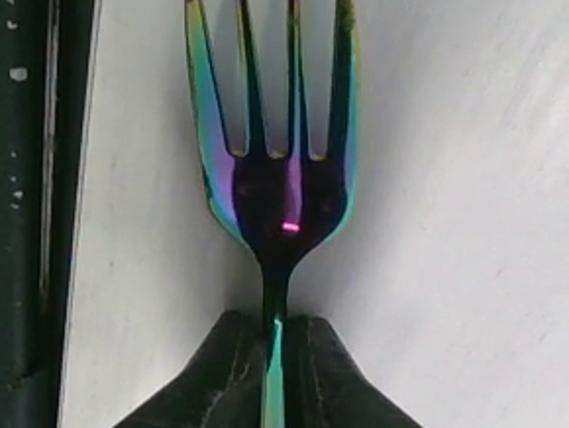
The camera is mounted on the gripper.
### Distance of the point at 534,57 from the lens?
0.106 m

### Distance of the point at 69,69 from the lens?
0.112 m

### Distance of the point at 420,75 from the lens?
0.109 m

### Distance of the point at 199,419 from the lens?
0.088 m

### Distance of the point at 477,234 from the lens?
0.131 m

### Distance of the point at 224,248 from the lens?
0.135 m

